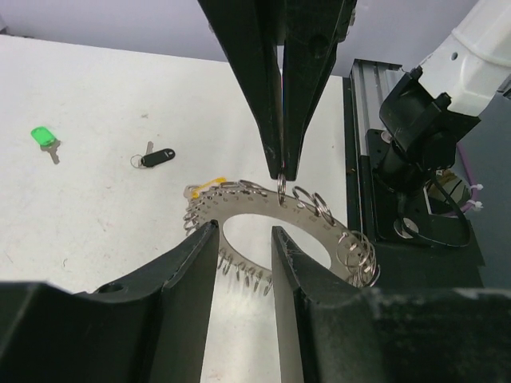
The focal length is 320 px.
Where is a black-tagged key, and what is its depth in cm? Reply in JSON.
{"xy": [162, 155], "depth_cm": 44.3}
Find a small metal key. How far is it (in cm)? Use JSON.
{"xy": [52, 148], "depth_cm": 44.7}
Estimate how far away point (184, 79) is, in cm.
56.1
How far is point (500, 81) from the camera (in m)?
0.283
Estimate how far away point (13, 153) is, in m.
0.438
